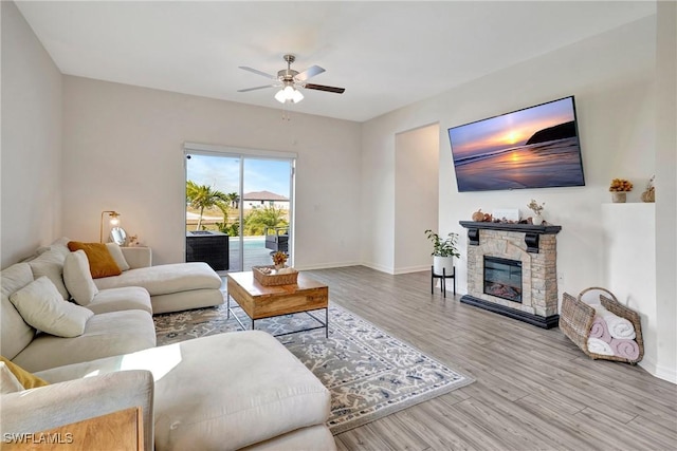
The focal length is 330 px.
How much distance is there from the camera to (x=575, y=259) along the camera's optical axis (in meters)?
3.50

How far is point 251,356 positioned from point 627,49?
13.9 feet

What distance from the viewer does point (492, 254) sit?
4152 mm

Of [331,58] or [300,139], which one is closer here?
[331,58]

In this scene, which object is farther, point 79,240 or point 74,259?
point 79,240

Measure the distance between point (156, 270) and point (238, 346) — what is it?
2.67 metres

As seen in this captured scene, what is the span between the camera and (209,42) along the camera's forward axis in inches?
140

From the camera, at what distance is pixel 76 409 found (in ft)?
3.18

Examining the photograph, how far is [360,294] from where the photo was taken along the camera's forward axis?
4793 millimetres

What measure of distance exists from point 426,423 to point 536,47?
3918mm

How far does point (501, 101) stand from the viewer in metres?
4.21

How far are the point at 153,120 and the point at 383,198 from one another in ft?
13.7

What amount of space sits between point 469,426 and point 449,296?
2.92 meters

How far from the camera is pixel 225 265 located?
5.85m

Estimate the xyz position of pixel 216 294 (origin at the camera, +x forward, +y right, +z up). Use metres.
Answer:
(3.98, -1.48, -0.83)

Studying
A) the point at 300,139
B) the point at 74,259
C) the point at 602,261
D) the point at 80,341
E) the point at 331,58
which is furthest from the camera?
the point at 300,139

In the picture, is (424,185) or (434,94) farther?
(424,185)

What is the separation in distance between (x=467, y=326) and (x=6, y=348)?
3610mm

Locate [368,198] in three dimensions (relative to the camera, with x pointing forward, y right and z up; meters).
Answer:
(6.95, 0.64, 0.58)

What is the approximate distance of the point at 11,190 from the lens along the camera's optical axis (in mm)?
2920

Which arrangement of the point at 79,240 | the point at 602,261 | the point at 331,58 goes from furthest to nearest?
the point at 79,240
the point at 331,58
the point at 602,261

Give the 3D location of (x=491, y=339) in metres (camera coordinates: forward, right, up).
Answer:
(3.16, 1.47, -1.10)

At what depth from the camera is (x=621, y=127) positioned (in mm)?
3145
